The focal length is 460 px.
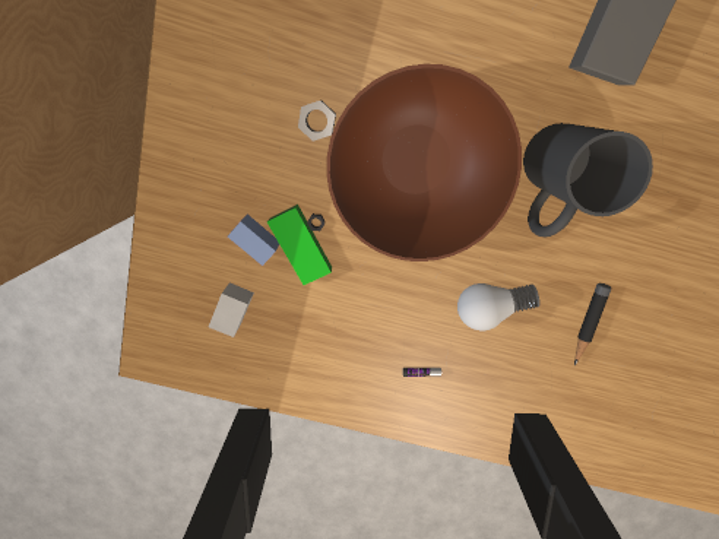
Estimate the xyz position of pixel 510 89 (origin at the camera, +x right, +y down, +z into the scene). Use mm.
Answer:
(141, -168, 434)

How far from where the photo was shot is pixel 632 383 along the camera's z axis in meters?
0.546

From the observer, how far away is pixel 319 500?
1665mm

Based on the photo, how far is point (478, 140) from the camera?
43.3cm

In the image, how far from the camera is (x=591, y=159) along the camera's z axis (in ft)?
1.467

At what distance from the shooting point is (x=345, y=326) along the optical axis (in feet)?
1.721

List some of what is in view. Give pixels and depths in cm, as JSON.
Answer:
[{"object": "bowl", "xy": [424, 162], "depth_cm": 45.5}, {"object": "mug", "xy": [594, 174], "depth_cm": 43.6}, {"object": "block", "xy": [300, 244], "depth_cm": 47.2}, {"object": "bulb", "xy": [494, 304], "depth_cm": 46.3}, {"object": "nut", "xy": [316, 216], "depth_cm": 47.1}]

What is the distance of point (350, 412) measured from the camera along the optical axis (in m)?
0.567

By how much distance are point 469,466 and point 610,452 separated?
1117 millimetres

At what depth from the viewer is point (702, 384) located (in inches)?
21.48

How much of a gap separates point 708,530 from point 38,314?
2.413 m

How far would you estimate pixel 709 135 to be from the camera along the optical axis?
44.6 centimetres

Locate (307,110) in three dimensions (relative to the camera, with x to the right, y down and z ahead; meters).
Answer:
(-0.048, -0.146, 0.427)

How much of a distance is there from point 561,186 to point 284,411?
0.401m

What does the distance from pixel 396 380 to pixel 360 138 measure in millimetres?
283
